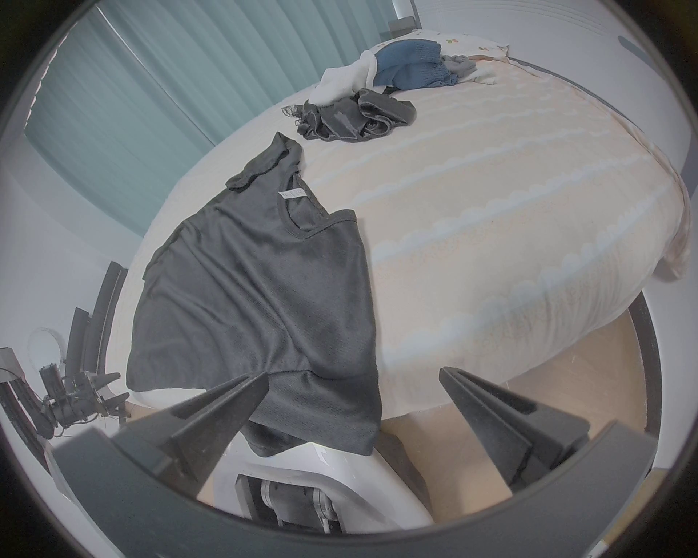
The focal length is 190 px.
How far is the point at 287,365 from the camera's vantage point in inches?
5.39

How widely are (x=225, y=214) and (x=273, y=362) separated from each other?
28.9cm

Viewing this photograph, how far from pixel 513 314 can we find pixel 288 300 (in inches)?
6.94

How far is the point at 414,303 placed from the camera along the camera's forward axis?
0.427 ft

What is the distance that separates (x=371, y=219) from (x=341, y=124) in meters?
0.205

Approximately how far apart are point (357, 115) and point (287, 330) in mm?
311

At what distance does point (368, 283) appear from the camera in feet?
0.480

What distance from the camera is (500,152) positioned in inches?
6.14

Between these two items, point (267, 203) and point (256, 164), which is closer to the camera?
point (267, 203)

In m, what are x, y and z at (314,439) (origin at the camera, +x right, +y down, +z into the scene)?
(-0.026, 0.120, 0.113)

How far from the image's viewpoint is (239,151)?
1.697ft

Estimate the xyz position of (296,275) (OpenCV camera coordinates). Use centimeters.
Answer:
(-4.8, -0.4, 17.1)

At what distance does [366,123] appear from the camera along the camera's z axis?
23.2 centimetres

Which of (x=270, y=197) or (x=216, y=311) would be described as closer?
(x=216, y=311)

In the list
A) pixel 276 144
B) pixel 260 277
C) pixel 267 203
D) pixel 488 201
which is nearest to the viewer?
pixel 488 201

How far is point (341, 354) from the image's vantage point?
129 millimetres

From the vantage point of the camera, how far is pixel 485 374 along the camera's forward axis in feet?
0.338

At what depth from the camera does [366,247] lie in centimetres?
16.4

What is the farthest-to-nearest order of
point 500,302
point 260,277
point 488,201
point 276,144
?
1. point 276,144
2. point 260,277
3. point 488,201
4. point 500,302

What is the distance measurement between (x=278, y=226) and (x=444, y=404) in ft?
0.789

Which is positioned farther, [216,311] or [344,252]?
[216,311]

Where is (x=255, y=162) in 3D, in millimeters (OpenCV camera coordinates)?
(-189, -239, 321)

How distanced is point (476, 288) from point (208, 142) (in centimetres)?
195.9
